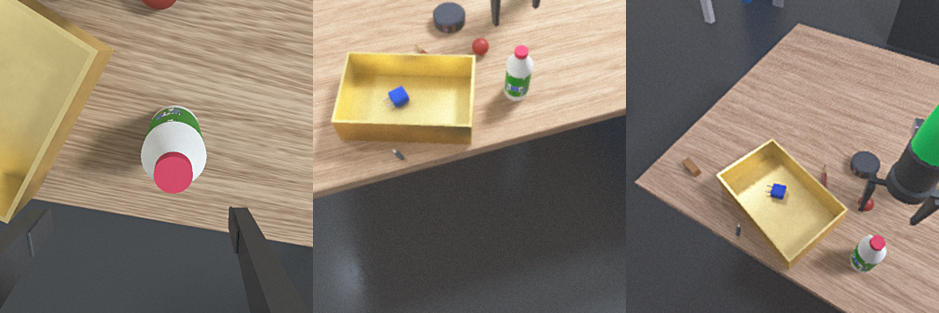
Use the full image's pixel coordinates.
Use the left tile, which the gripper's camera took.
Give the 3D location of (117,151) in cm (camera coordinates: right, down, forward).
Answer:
(-4.5, -0.6, 39.2)

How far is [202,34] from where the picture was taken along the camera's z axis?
343mm

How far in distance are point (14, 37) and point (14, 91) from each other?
0.184 feet

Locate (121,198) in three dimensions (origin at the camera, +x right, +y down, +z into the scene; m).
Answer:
(-0.043, 0.053, 0.412)

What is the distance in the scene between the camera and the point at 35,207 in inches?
49.94

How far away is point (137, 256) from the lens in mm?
1318

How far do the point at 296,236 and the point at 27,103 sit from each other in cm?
37.3

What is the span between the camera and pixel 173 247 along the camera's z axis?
4.248 feet

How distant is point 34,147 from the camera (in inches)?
15.50

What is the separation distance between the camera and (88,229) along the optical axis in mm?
1287

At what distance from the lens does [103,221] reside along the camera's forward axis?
127.4 cm

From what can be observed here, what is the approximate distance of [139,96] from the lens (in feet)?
1.212

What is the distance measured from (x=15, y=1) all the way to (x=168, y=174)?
18.7 centimetres

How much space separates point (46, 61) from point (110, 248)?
1.060 m

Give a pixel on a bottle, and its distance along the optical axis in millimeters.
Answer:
(173, 149), 257 millimeters
